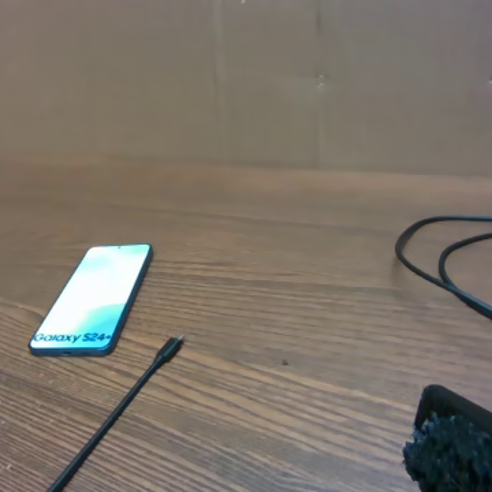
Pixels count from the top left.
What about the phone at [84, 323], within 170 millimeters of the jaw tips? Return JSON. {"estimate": false}
